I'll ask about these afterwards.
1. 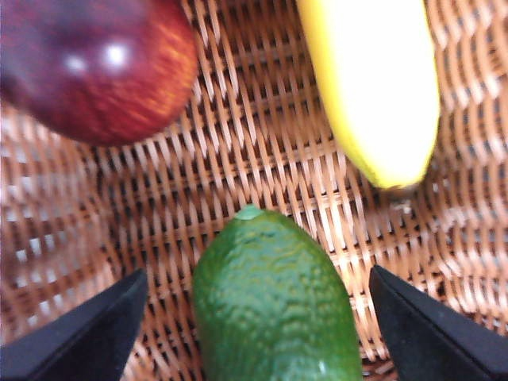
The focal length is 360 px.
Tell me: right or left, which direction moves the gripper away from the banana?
Left.

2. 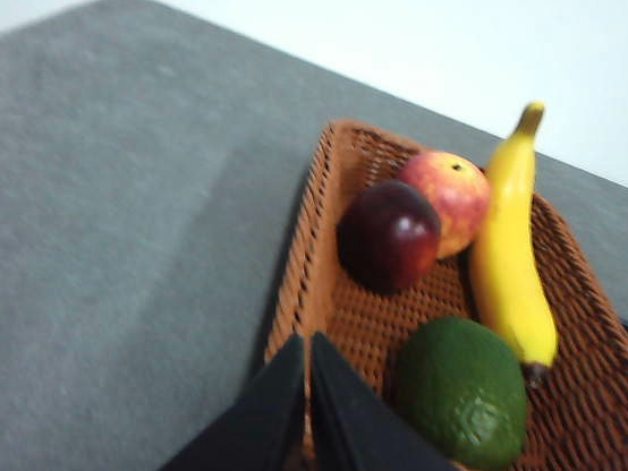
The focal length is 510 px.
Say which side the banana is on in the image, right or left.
Right.

